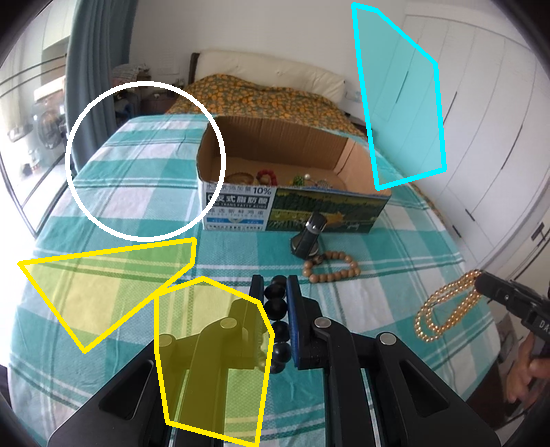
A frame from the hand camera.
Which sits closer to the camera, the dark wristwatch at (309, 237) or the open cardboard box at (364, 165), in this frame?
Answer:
dark wristwatch
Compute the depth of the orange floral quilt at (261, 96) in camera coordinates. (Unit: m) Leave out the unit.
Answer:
1.767
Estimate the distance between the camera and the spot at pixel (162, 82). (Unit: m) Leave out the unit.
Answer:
1.751
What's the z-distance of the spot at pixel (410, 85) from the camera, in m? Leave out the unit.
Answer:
1.699
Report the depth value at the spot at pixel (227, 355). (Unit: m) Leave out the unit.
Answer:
0.062
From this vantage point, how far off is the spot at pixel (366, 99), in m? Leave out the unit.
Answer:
2.297
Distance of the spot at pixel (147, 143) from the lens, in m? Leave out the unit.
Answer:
0.421
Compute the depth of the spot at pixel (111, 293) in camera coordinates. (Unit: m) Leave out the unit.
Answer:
0.185
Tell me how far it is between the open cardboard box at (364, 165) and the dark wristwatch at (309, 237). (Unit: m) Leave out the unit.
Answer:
0.232
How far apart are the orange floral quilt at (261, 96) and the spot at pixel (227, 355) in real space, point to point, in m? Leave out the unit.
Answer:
2.155
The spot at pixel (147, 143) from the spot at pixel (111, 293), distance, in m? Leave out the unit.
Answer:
0.384
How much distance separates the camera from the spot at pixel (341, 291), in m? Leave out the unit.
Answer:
0.259
